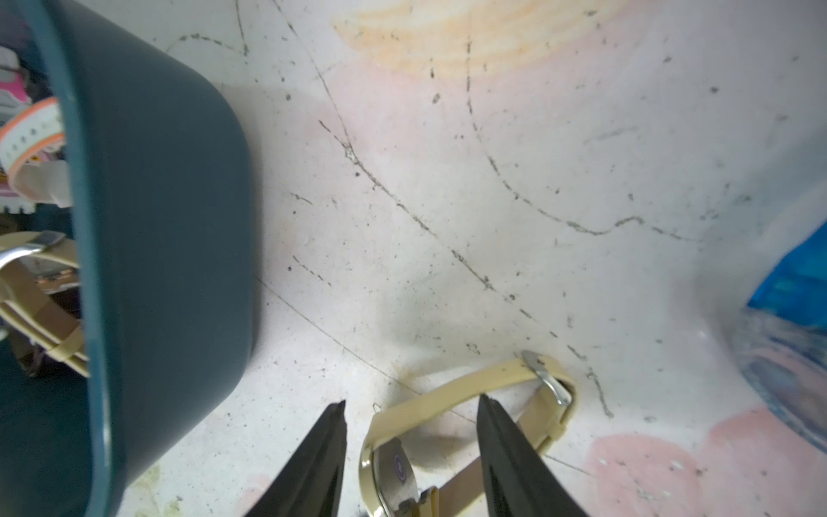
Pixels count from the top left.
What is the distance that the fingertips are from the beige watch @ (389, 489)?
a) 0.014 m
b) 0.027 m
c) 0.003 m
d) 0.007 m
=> b
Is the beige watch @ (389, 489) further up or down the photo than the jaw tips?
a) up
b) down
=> b
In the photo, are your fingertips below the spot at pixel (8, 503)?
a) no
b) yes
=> a
